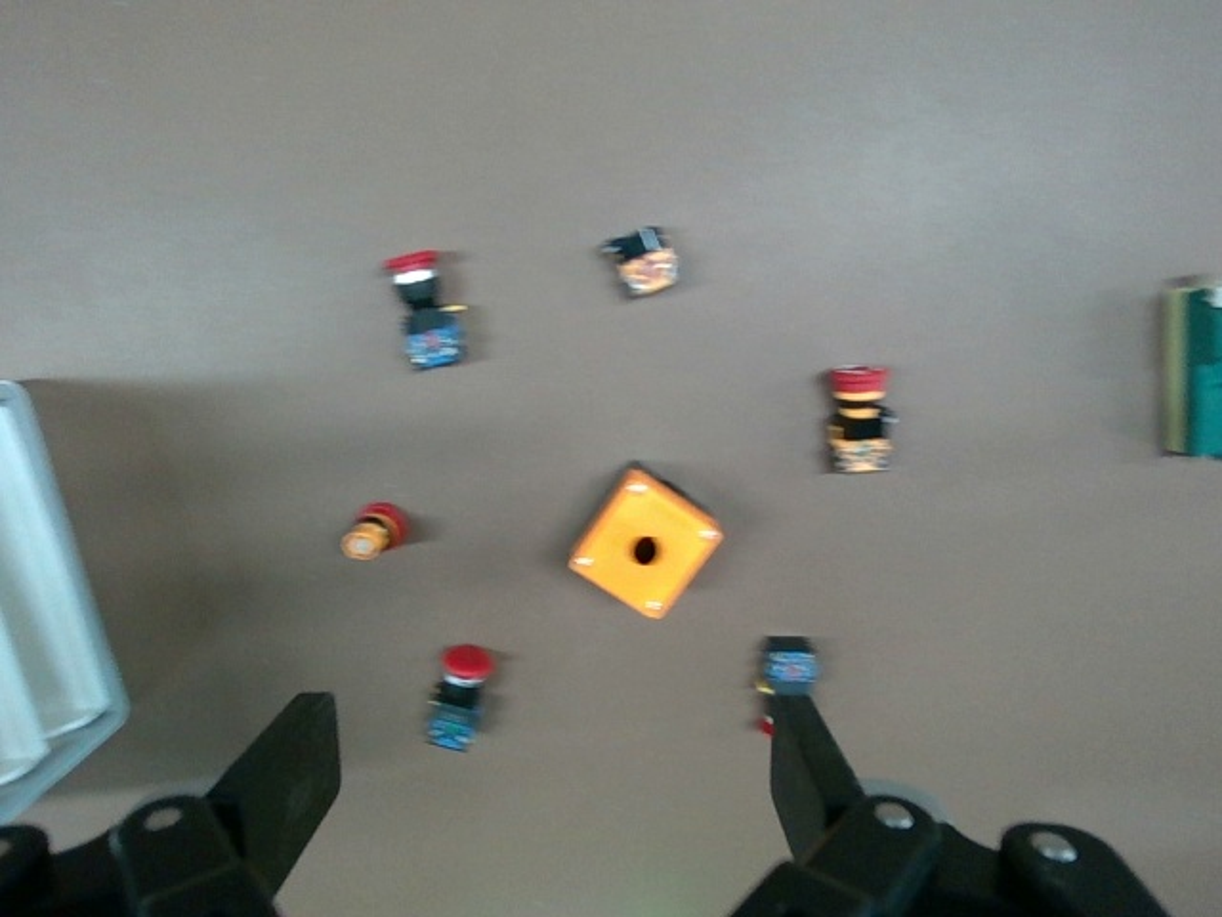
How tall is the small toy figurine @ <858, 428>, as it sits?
It's 28 millimeters tall.
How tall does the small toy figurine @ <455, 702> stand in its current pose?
Its top is 32 millimeters up.
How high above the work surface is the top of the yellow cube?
It reaches 64 millimeters.
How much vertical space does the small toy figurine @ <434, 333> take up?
It stands 30 millimeters high.
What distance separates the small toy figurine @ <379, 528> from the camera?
The depth is 541 millimeters.
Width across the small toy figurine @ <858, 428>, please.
About 41 millimeters.
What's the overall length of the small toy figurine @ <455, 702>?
Roughly 83 millimeters at its longest.
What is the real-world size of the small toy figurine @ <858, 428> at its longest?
close to 77 millimeters
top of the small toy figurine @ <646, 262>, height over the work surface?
Its top is 30 millimeters up.
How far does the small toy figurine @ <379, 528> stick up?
Its top is 48 millimeters up.
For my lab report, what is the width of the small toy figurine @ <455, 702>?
Maybe 39 millimeters.
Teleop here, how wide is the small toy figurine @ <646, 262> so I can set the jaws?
Looks like 39 millimeters.
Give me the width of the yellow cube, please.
About 77 millimeters, judging by the image.
